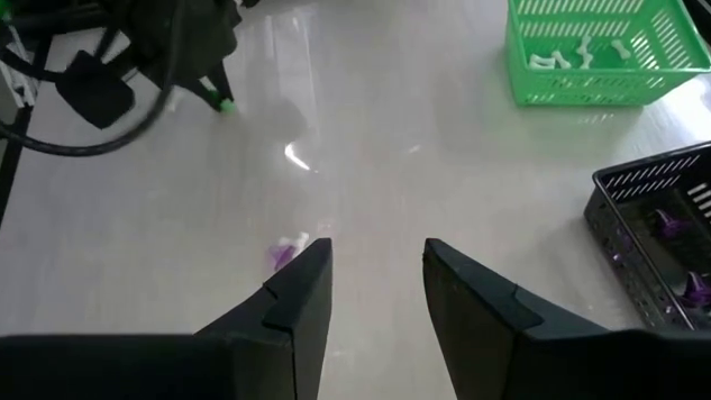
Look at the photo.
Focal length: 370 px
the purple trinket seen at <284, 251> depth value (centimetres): 30.3
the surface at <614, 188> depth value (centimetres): 28.1
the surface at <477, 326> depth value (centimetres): 7.4
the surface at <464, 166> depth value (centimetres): 33.1
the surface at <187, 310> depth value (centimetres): 28.5
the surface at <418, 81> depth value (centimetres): 37.8
